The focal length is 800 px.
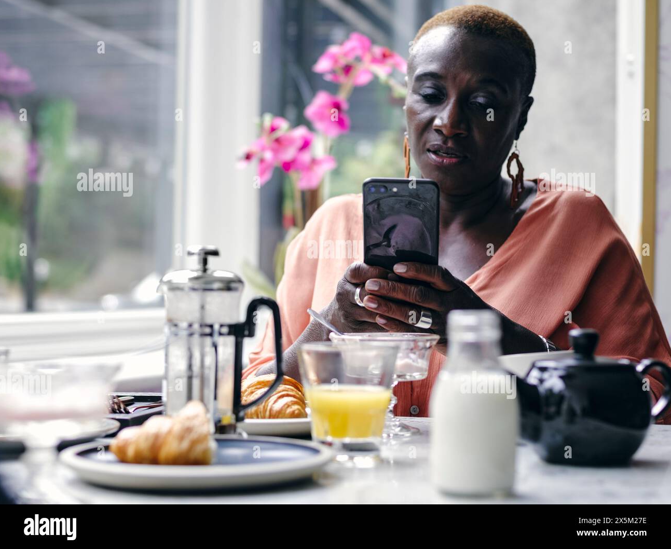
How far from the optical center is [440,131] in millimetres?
1645

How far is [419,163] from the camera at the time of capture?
172cm

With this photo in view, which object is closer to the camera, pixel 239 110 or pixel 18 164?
pixel 18 164

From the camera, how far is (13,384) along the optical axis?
0.86m

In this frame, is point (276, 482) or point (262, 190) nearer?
point (276, 482)

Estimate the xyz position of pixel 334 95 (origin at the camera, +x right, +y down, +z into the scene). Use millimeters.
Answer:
(-2, -691, 3102)

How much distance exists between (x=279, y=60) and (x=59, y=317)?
4.43ft

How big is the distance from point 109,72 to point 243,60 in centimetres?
53

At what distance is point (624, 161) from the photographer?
2.47 meters

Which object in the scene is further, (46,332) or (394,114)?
(394,114)

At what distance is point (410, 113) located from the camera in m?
1.70

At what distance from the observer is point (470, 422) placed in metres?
0.70

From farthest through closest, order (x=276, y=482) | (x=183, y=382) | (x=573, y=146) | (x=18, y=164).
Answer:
1. (x=573, y=146)
2. (x=18, y=164)
3. (x=183, y=382)
4. (x=276, y=482)

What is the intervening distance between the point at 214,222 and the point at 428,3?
4.24 feet

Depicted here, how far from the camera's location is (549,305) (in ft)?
5.39

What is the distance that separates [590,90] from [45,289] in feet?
6.21

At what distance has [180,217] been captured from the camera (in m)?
2.84

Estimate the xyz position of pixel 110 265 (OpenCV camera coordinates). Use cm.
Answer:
(-73, -3, 260)

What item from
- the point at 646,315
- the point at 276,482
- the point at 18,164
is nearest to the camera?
the point at 276,482

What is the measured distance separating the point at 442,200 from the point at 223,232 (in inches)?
48.4

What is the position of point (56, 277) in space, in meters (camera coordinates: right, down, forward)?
(-0.82, 0.01, 2.36)

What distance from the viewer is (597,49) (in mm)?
2742

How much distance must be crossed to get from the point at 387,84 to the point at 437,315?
141 cm
